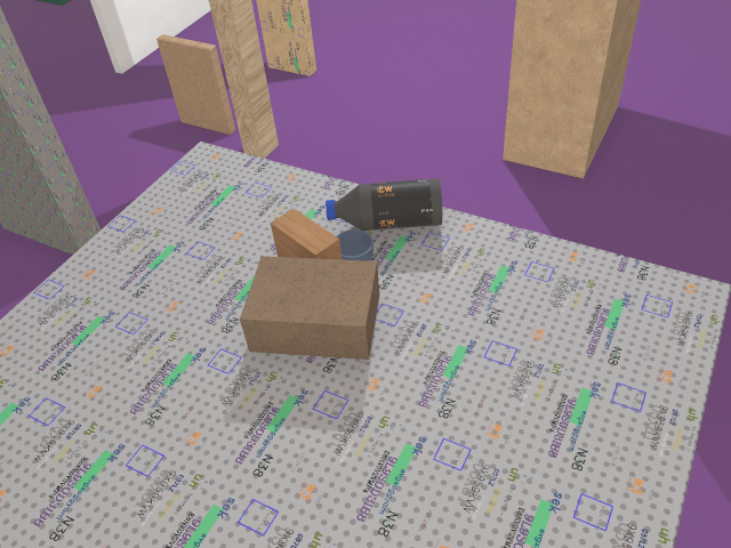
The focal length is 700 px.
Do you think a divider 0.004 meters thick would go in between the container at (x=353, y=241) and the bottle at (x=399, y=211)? Yes
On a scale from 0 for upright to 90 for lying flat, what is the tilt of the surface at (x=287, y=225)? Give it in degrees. 89°
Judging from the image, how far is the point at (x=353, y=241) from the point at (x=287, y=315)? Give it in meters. 0.221 meters
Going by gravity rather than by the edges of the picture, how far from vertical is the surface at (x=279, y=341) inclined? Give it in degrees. 0°
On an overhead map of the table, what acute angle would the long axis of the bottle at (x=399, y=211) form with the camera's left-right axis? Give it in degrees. 2°
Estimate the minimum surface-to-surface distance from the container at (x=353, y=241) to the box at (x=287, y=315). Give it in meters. 0.047 meters
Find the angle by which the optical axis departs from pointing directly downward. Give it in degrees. 45°
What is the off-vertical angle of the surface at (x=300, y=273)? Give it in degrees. 90°
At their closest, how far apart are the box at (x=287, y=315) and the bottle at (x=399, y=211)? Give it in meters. 0.109 meters
